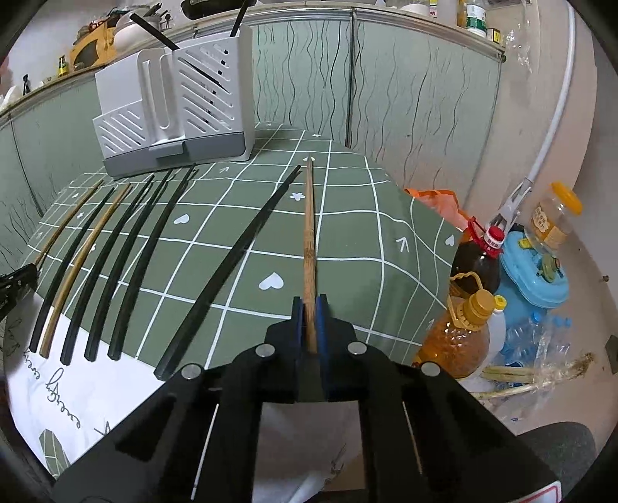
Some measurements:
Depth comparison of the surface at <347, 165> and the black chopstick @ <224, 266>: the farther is the surface at <347, 165>.
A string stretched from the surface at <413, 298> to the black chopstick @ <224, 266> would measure 147mm.
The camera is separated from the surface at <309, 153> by 304mm.
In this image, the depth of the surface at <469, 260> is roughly 421mm.
